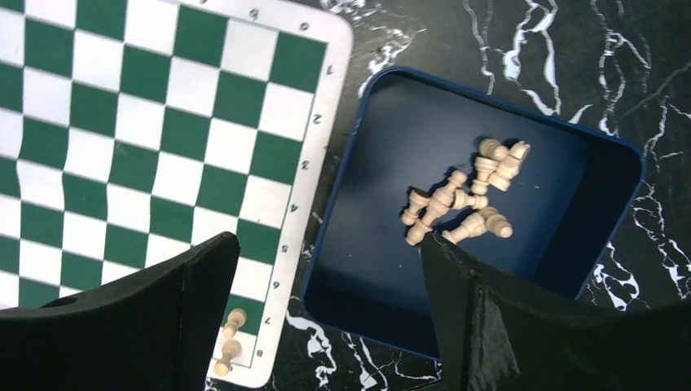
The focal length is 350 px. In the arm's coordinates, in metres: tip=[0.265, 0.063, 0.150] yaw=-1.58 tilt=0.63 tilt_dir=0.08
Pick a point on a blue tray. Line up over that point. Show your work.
Blue tray: at (425, 121)
Where the gripper would land: (345, 180)
Error right in the picture ≈ 0.061 m
Error up in the picture ≈ 0.046 m
Picture right, in the arm's axes = (cos(yaw), sin(yaw)) = (cos(-1.58), sin(-1.58)) = (-0.009, -1.000)
Picture up, in the arm's axes = (-sin(yaw), cos(yaw)) = (1.000, -0.009)
Move = error right × picture right + error up × picture up = 0.061 × (-0.009, -1.000) + 0.046 × (1.000, -0.009) = (0.045, -0.061) m
Goal = tip + move = (0.265, 0.063) + (0.045, -0.061) = (0.310, 0.002) m
Distance to move = √(0.045² + (-0.061)²) = 0.076 m
Already lined up (within 0.02 m)? 0.076 ≥ 0.02, so no
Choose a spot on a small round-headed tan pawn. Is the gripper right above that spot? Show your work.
Small round-headed tan pawn: at (493, 150)
Where the gripper would land: (345, 180)
Error right in the picture ≈ 0.107 m
Error up in the picture ≈ 0.026 m
Picture right, in the arm's axes = (cos(yaw), sin(yaw)) = (cos(-1.58), sin(-1.58)) = (-0.009, -1.000)
Picture up, in the arm's axes = (-sin(yaw), cos(yaw)) = (1.000, -0.009)
Move = error right × picture right + error up × picture up = 0.107 × (-0.009, -1.000) + 0.026 × (1.000, -0.009) = (0.025, -0.107) m
Goal = tip + move = (0.265, 0.063) + (0.025, -0.107) = (0.290, -0.044) m
Distance to move = √(0.025² + (-0.107)²) = 0.110 m
Lined up (within 0.02 m)? 0.110 ≥ 0.02, so no
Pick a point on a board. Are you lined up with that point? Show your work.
Board: at (169, 97)
Where the gripper would land: (345, 180)
Error right in the picture ≈ -0.136 m
Error up in the picture ≈ 0.065 m
Picture right, in the arm's axes = (cos(yaw), sin(yaw)) = (cos(-1.58), sin(-1.58)) = (-0.009, -1.000)
Picture up, in the arm's axes = (-sin(yaw), cos(yaw)) = (1.000, -0.009)
Move = error right × picture right + error up × picture up = -0.136 × (-0.009, -1.000) + 0.065 × (1.000, -0.009) = (0.066, 0.135) m
Goal = tip + move = (0.265, 0.063) + (0.066, 0.135) = (0.331, 0.198) m
Distance to move = √(0.066² + 0.135²) = 0.150 m
Lined up (within 0.02 m)? 0.150 ≥ 0.02, so no
